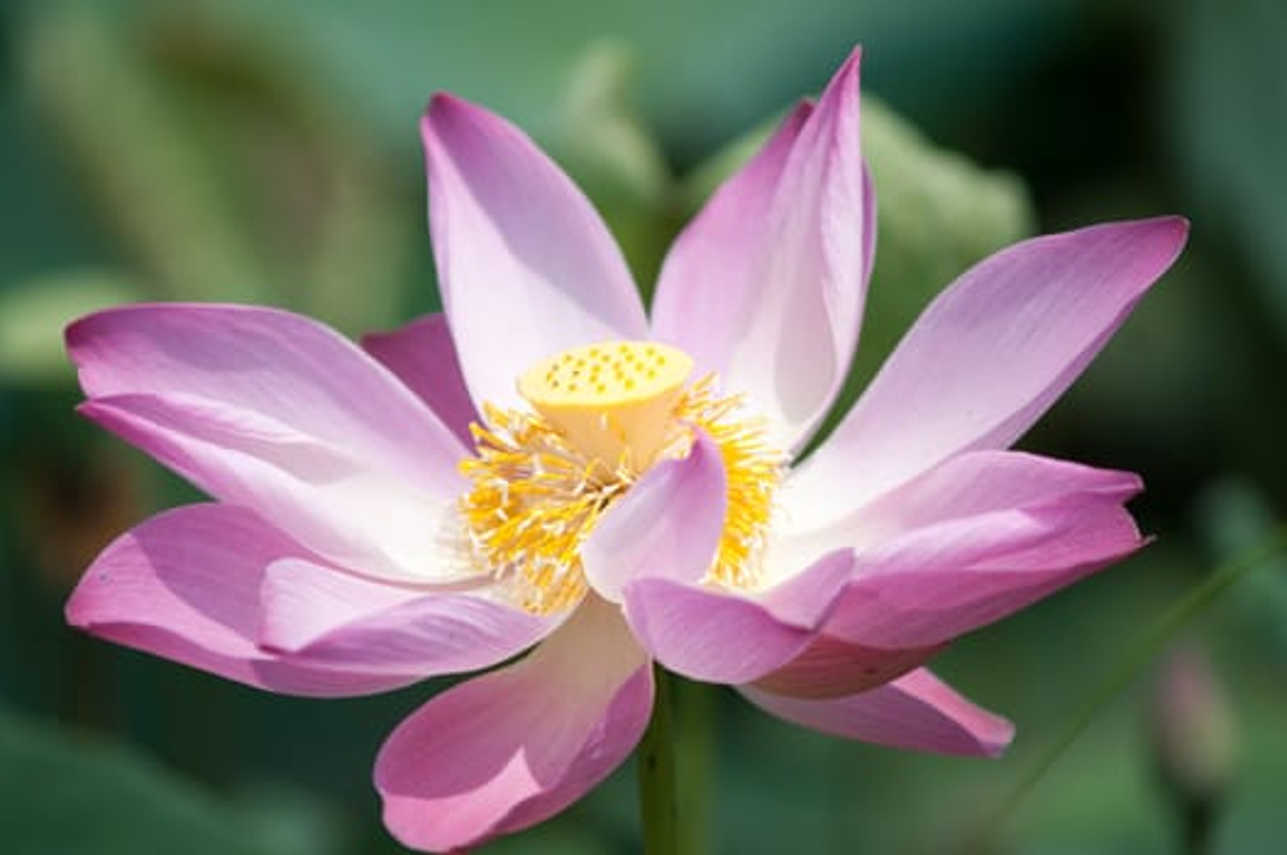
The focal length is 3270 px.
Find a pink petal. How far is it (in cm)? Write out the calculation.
Pixel: (213, 604)
Edge pixels: (96, 560), (501, 658)
Span in the image = √((501 - 96)² + (658 - 560)²) = 417 px
Real span ≈ 7.1 cm
Depth = focal length × real span / span in the image = 3270 × 7.1 / 417 = 55.7 cm
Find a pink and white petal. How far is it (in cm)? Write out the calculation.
Pixel: (782, 267)
Edge pixels: (772, 438), (855, 52)
Span in the image = √((855 - 772)² + (438 - 52)²) = 395 px
Real span ≈ 7.6 cm
Depth = focal length × real span / span in the image = 3270 × 7.6 / 395 = 62.9 cm
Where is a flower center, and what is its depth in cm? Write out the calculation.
Pixel: (601, 465)
Edge pixels: (462, 506), (758, 421)
Span in the image = √((758 - 462)² + (506 - 421)²) = 308 px
Real span ≈ 5.8 cm
Depth = focal length × real span / span in the image = 3270 × 5.8 / 308 = 61.6 cm
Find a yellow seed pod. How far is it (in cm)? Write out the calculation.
Pixel: (611, 399)
Edge pixels: (518, 392), (677, 399)
Span in the image = √((677 - 518)² + (399 - 392)²) = 159 px
Real span ≈ 3.0 cm
Depth = focal length × real span / span in the image = 3270 × 3.0 / 159 = 61.7 cm
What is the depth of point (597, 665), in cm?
56.7
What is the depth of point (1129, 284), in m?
0.558
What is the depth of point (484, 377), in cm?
63.9
